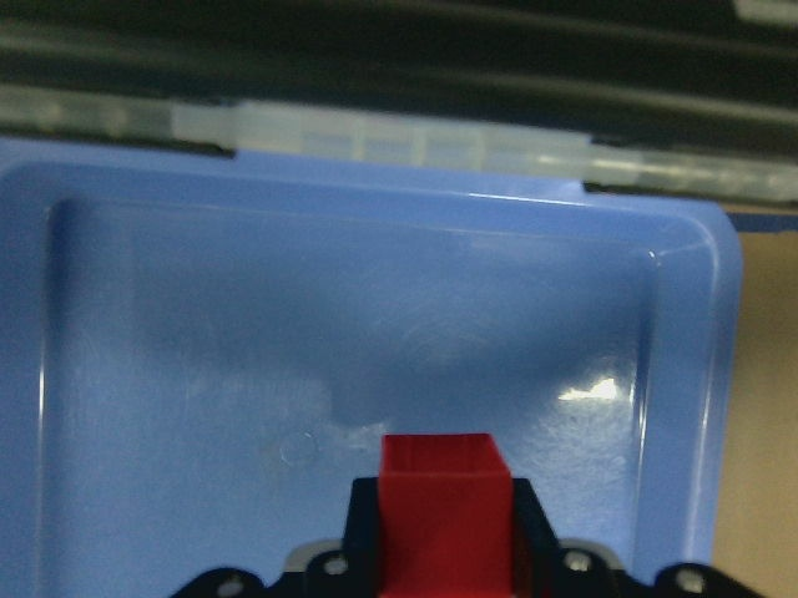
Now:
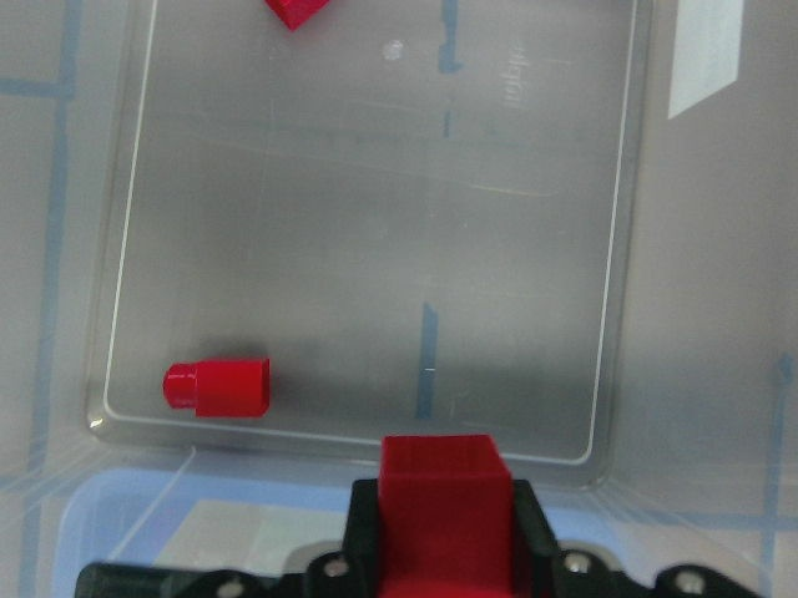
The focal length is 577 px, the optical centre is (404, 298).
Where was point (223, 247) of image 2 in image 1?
out of view
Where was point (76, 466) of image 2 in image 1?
out of view
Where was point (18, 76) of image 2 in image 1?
out of view
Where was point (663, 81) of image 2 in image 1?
out of view
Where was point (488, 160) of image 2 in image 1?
out of view
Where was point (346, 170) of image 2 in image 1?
out of view
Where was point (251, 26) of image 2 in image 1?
out of view
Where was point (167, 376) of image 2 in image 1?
out of view
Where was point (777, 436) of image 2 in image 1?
out of view
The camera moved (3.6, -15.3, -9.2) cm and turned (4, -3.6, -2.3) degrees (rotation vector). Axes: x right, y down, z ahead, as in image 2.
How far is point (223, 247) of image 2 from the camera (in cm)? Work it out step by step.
In image 1: out of view, so can't triangulate
Estimated depth ~ 35.4 cm
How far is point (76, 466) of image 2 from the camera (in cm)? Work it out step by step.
In image 1: out of view, so can't triangulate
Estimated depth ~ 34.2 cm
